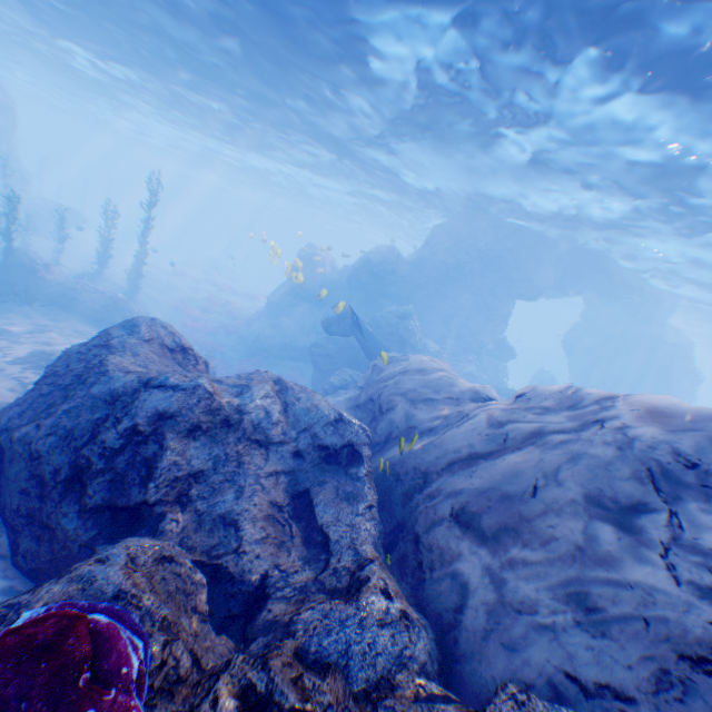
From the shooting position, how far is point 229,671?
94.4 inches

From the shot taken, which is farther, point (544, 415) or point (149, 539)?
point (544, 415)

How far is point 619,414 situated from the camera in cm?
470

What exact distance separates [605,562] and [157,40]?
23844 millimetres

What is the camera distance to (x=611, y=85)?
9516 mm

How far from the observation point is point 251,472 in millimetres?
4770

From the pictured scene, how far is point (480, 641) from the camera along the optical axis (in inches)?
125

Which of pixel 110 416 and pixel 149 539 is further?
pixel 110 416

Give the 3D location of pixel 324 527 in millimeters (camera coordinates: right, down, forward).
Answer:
(-404, 2188, 4531)

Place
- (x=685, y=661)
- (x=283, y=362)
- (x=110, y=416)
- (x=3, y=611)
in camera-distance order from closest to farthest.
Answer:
(x=3, y=611), (x=685, y=661), (x=110, y=416), (x=283, y=362)

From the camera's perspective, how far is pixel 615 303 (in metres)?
29.5

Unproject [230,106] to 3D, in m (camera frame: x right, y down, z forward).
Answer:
(-7.58, -15.12, 21.55)

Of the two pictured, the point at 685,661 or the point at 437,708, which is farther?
the point at 685,661

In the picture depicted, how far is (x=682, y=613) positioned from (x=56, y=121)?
85474 millimetres

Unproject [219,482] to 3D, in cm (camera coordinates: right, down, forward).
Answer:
(-171, 158, 446)

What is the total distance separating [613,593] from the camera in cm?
312

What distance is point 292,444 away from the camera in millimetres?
5430

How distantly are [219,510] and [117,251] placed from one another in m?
40.8

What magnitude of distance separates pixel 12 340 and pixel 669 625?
1555 cm

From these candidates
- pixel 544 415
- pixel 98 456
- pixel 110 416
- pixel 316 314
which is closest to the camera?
pixel 98 456

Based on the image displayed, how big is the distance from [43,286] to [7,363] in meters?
10.7

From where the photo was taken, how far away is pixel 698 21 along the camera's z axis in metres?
7.12

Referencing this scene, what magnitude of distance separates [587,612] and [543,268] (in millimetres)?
26725
